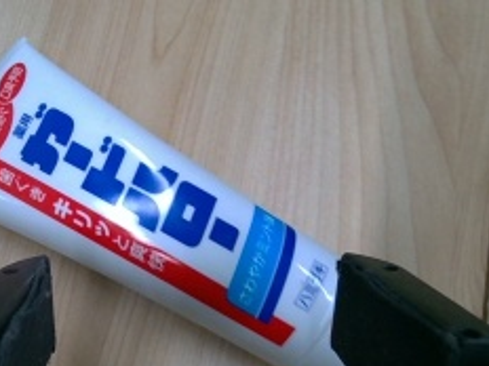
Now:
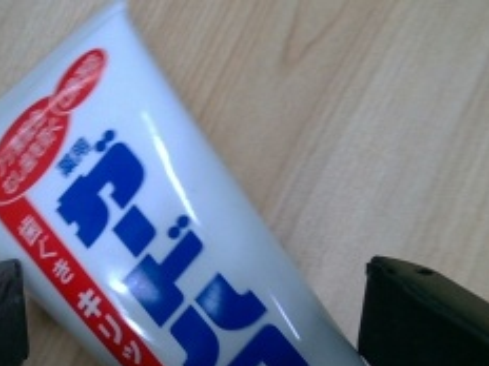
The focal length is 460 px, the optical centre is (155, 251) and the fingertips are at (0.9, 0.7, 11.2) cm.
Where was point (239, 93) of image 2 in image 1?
[130, 81]
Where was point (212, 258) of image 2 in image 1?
[134, 155]
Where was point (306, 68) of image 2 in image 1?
[170, 59]
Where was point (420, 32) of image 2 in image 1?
[237, 27]
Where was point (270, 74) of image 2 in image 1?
[148, 66]
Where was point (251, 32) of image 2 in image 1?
[128, 43]
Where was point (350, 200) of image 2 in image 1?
[225, 135]
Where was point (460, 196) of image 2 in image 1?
[296, 121]
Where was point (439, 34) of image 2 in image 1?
[250, 27]
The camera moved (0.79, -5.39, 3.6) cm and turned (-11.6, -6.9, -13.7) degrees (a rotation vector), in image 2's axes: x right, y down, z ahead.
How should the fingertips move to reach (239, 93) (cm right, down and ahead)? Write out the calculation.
Match in image 1: (130, 81)
Lens distortion: small
Without the rotation = (130, 81) rotated by (11.6, 6.9, 13.7) degrees = (243, -30)
Disparity in y = -30 - 93 = -123 px
Pixels from centre = -30 - 251 = -281 px
Depth = (focal length · move down - pixels from centre · move ahead) / disparity = (460 · (-5.39) - (-281) · 3.6) / (-123) = (-2479.4 - (-1011.6)) / (-123) = -1467.8 / (-123) = 11.9 cm
Right of the camera = (x - centre x) · depth / focal length = (239 - 155) · 11.9 / 460 = 2.2 cm
Down from the camera = (y - centre y) · depth / focal length = (93 - 251) · 11.9 / 460 = -4.1 cm
From the fingertips = (right, down, depth) - fingertips = (2.2, -4.1, 11.9) - (0.9, 0.7, 11.2) = (1.3, -4.8, 0.7) cm
Would closing now pinch that exact spot? no
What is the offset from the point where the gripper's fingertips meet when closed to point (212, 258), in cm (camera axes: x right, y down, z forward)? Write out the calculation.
Match in image 1: (134, 155)
Lens distortion: small
Without the rotation = (134, 155) rotated by (11.6, 6.9, 13.7) degrees = (226, 57)
Disparity in y = 57 - 258 = -201 px
Pixels from centre = 57 - 251 = -194 px
Depth = (focal length · move down - pixels from centre · move ahead) / disparity = (460 · (-5.39) - (-194) · 3.6) / (-201) = (-2479.4 - (-698.4)) / (-201) = -1781 / (-201) = 8.9 cm
Right of the camera = (x - centre x) · depth / focal length = (212 - 155) · 8.9 / 460 = 1.1 cm
Down from the camera = (y - centre y) · depth / focal length = (258 - 251) · 8.9 / 460 = 0.1 cm
From the fingertips = (right, down, depth) - fingertips = (1.1, 0.1, 8.9) - (0.9, 0.7, 11.2) = (0.2, -0.6, -2.3) cm
Would closing now pinch that exact spot? maybe
